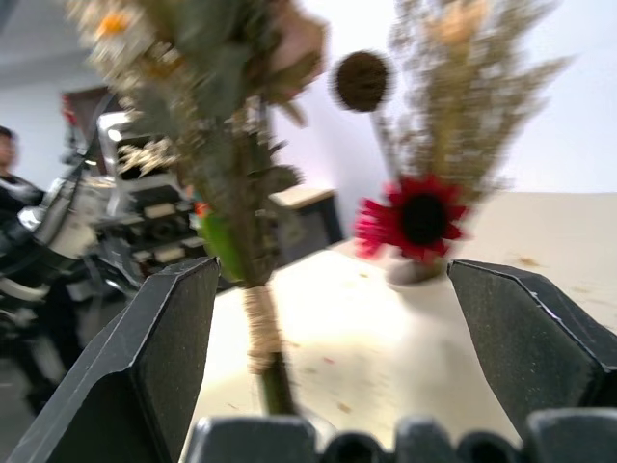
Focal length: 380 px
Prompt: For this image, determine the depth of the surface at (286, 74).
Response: 5.9 in

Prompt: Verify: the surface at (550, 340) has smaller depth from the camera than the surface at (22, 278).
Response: Yes

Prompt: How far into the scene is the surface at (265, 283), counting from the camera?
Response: 6.9 in

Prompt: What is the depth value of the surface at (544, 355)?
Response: 2.7 in

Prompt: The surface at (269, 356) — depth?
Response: 7.0 in

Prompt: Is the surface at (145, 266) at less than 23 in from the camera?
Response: Yes

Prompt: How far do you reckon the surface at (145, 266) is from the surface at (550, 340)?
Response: 10.8 in

